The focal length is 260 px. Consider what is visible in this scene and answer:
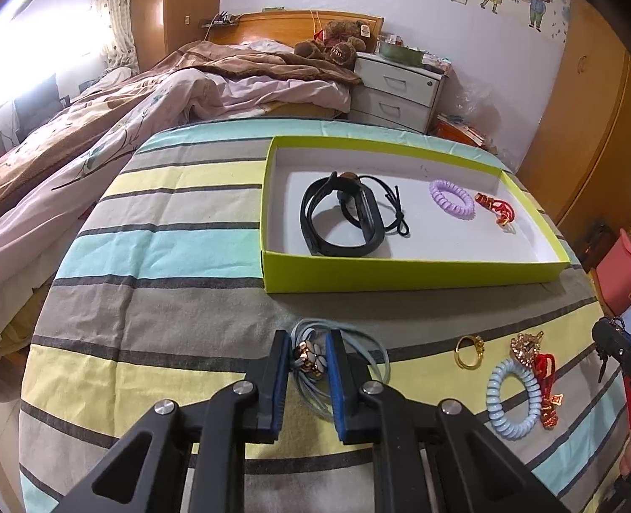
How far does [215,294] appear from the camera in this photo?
0.469 ft

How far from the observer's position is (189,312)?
0.132 m

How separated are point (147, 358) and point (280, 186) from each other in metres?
0.169

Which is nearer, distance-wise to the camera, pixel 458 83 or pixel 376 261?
pixel 376 261

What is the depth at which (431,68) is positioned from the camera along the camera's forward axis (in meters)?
0.850

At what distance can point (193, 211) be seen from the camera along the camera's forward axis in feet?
0.620

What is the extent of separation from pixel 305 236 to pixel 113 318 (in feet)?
0.441

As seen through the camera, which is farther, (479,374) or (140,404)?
(479,374)

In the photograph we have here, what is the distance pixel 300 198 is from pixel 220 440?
184mm

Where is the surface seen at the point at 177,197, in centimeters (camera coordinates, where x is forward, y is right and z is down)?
(20.0, -12.1, -5.3)

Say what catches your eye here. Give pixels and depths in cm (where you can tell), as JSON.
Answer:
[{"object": "grey-blue cord necklace", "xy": [313, 357]}, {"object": "striped bed", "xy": [165, 245], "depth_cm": 16.2}, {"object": "black band", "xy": [341, 220]}]

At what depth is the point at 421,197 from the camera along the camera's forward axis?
0.754ft

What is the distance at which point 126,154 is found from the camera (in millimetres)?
390

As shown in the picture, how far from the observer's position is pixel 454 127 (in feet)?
3.614

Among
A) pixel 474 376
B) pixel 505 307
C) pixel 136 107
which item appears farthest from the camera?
pixel 136 107

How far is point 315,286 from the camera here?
14.5 centimetres

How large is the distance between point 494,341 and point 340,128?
30.1cm

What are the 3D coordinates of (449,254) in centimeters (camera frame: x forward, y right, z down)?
(18.4, 10.5, -0.3)
